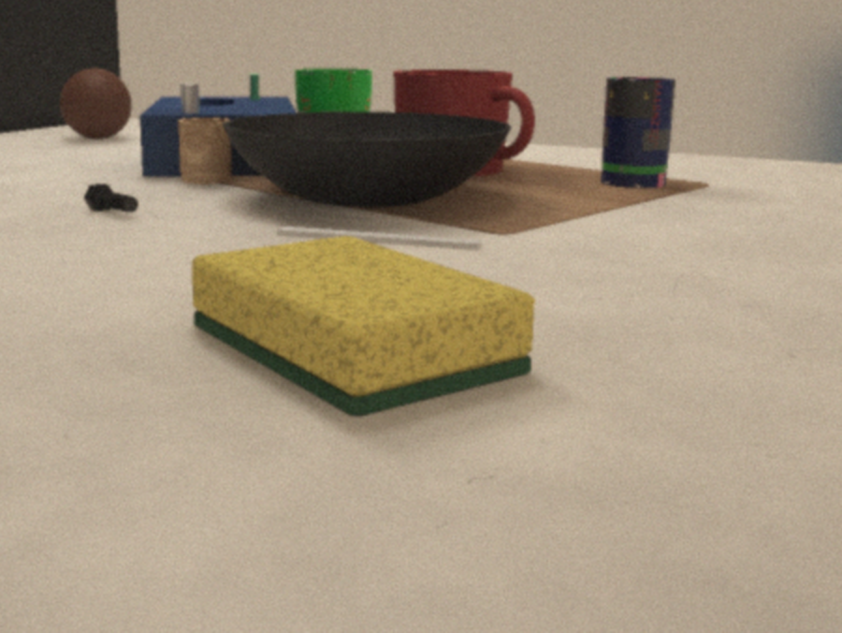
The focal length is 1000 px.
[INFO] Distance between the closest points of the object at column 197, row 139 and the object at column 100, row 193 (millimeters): 94
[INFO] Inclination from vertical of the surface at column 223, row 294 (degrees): 0
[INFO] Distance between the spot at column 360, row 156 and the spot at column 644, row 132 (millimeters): 230
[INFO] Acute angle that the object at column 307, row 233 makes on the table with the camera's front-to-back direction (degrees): 76
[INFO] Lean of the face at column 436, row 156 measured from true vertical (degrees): 31
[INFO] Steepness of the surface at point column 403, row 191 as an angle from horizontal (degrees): 34
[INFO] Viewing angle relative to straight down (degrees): 73
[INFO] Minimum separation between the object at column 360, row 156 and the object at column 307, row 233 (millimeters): 47
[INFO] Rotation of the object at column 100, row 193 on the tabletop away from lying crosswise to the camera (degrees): 41
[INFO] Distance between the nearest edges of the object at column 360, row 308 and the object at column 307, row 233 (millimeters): 107
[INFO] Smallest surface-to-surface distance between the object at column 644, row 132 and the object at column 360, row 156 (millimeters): 85
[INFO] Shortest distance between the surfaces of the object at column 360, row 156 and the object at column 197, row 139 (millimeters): 20
